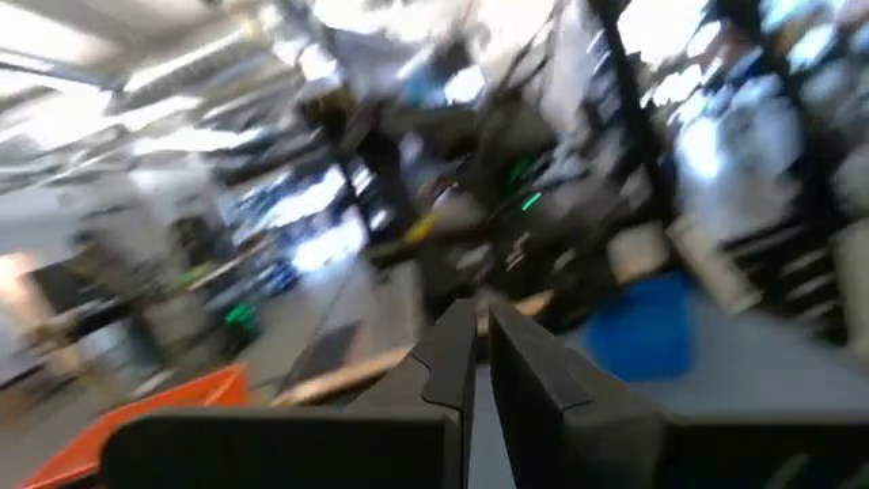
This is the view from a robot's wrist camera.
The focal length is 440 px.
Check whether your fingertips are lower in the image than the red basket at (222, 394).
No
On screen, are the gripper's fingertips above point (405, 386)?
Yes
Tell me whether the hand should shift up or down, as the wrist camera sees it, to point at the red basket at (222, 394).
Down
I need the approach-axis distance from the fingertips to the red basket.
9 in
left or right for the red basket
Left
